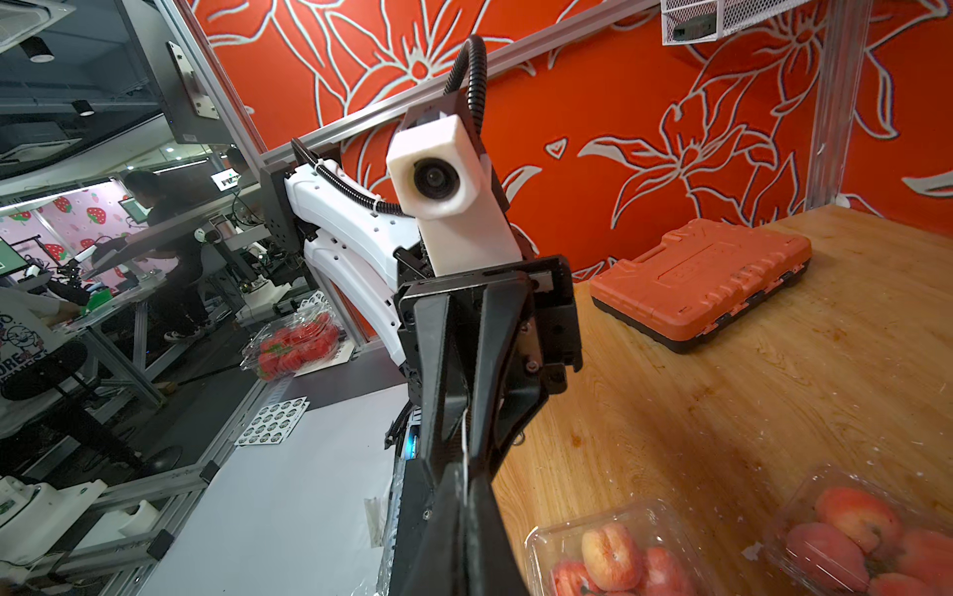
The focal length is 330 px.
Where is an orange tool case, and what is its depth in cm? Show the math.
Location: (716, 265)
Edge pixels: (625, 322), (780, 233)
Size in the image = sqrt((780 - 625)^2 + (322 - 233)^2) = 179 px
Physical size ≈ 27.4 cm
Depth = focal length * physical size / size in the image = 330 * 27.4 / 179 = 50.5 cm
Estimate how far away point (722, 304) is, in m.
0.460
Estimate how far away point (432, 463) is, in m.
0.126
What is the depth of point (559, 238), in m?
0.731
